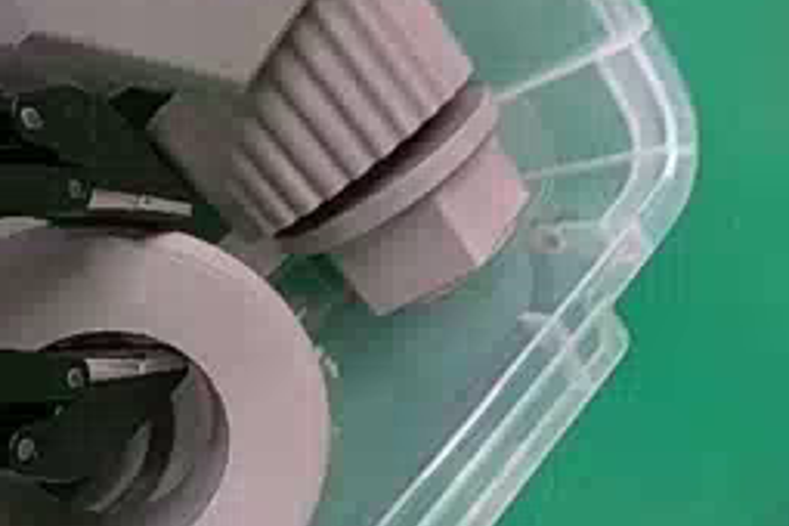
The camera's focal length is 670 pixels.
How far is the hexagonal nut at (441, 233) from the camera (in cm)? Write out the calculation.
Physical size ≈ 7.2 cm
Opposite edges: (361, 292), (518, 177)
Size in pixels = sqrt((518 - 361)^2 + (292 - 177)^2) = 195 px
Distance from the camera = focal length * physical size / size in pixels = 670 * 7.2 / 195 = 24.7 cm
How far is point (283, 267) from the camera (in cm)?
29.3
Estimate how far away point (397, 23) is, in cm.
20.3
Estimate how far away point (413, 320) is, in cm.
25.1
